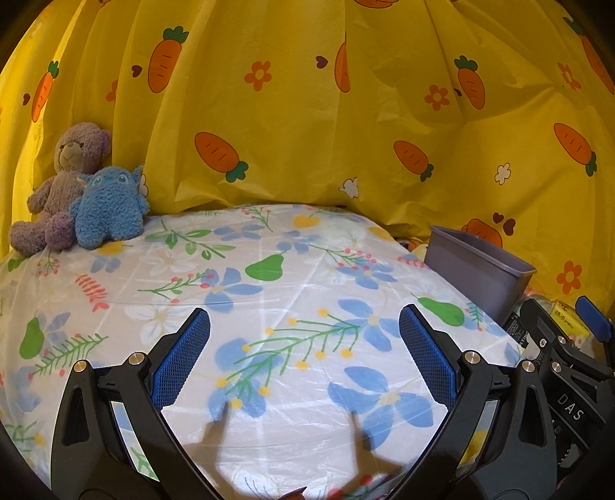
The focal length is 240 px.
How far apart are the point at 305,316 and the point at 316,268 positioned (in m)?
0.12

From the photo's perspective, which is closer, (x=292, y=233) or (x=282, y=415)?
(x=282, y=415)

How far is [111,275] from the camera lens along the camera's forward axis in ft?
0.93

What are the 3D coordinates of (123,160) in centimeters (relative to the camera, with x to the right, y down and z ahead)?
(-45.4, -21.1, 42.8)

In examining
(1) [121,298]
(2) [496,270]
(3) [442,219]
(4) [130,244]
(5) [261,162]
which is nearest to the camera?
(1) [121,298]

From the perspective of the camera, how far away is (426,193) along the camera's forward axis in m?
0.69

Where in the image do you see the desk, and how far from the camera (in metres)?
(269, 277), 0.352 metres

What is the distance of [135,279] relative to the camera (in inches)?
11.48

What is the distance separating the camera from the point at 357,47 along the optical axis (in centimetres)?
45.3

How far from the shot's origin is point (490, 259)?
29.5 centimetres

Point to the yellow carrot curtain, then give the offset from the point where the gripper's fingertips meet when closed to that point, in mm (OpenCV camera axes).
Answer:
(308,115), offset (8, -325, 339)

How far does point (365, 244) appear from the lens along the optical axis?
0.48m

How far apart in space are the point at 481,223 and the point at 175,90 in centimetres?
85.2

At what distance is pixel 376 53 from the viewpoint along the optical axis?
475 mm

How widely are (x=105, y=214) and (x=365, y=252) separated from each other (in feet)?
1.78

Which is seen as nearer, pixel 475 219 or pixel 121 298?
pixel 121 298

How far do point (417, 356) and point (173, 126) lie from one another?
526mm

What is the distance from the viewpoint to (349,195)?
1.946 feet

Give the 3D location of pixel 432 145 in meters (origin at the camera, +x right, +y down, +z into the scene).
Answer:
(0.404, -0.314, 0.607)
